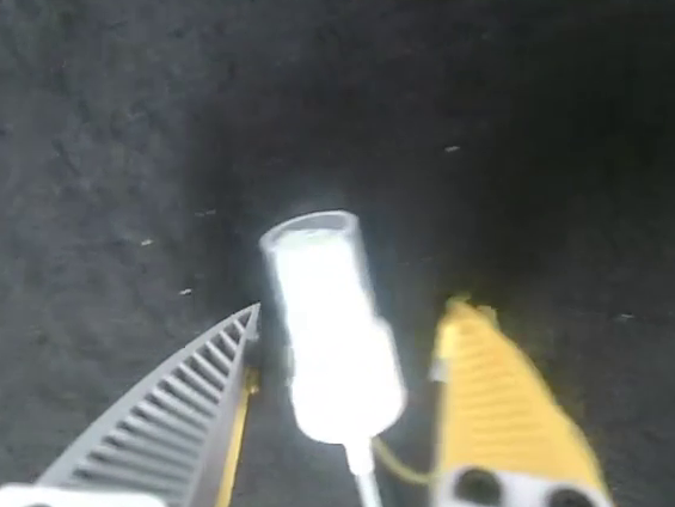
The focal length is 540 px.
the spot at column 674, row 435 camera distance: 0.134 m
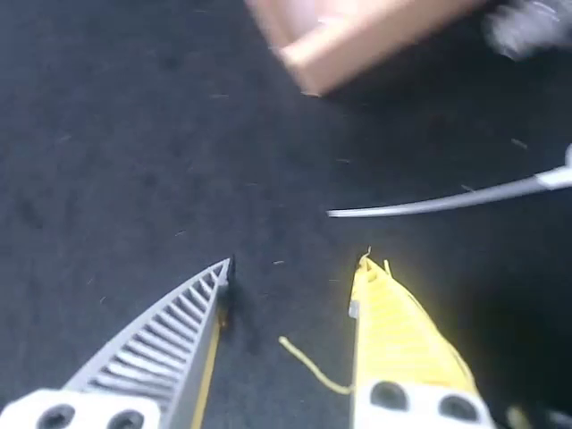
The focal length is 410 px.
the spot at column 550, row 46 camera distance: 0.178 m
